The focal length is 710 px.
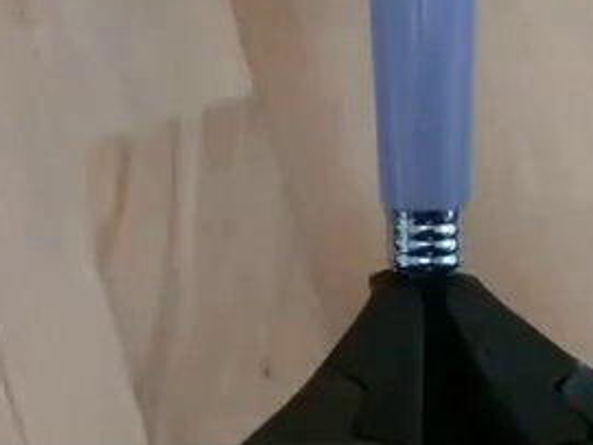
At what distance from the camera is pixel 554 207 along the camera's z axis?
14.7cm

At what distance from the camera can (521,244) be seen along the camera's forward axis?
149mm

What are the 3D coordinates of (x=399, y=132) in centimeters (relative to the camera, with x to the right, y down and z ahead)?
(1.5, -1.3, 10.4)

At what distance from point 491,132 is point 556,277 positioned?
0.111 ft

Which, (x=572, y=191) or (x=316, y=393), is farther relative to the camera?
(x=572, y=191)

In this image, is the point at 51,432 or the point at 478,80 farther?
the point at 51,432

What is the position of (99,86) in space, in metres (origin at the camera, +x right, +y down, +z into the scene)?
(-0.045, -0.032, 0.169)

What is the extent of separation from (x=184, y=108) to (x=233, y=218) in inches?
1.09

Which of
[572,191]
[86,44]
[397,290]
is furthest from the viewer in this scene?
[86,44]

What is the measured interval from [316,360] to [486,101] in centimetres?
6.8

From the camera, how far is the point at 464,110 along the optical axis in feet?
0.34

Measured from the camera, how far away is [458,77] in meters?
0.10

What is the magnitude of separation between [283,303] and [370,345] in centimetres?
8.1

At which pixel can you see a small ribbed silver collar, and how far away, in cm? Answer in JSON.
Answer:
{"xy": [427, 240], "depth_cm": 10.4}

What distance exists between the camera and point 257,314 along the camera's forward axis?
0.16 metres

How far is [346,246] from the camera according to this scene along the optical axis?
157 mm

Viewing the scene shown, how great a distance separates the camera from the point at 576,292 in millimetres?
146

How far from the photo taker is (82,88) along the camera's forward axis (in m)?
0.17
